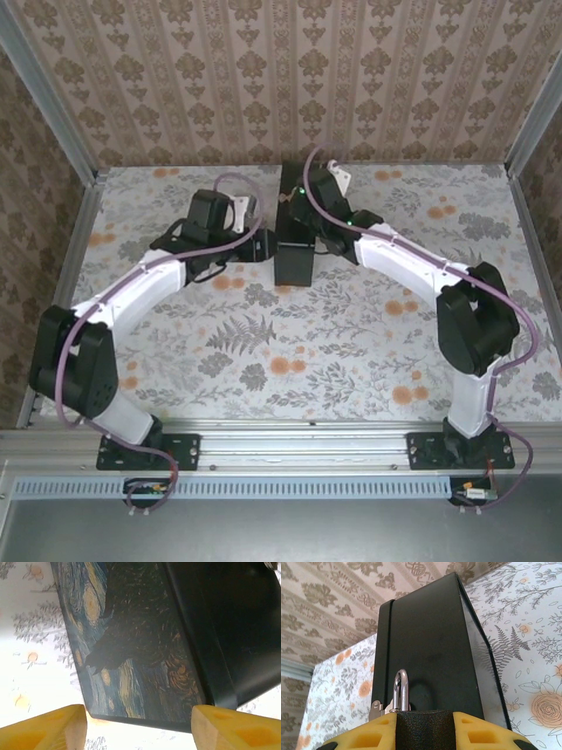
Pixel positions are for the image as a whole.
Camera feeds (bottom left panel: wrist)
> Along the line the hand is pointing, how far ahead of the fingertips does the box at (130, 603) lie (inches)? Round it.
2 inches
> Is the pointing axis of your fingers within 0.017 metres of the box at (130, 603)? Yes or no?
no
